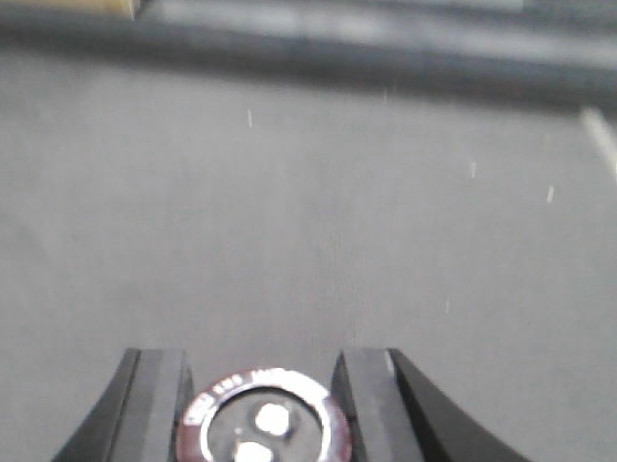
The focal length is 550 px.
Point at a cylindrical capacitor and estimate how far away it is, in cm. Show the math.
Position in the image: (263, 443)
Edge pixels: (176, 445), (350, 445)
Size in the image = 350 - 176 = 174 px
True size ≈ 2.7 cm
Depth = focal length × true size / size in the image = 550 × 2.7 / 174 = 8.5 cm
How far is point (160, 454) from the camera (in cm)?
8.1
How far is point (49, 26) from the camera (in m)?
0.841
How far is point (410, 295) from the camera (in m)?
0.568
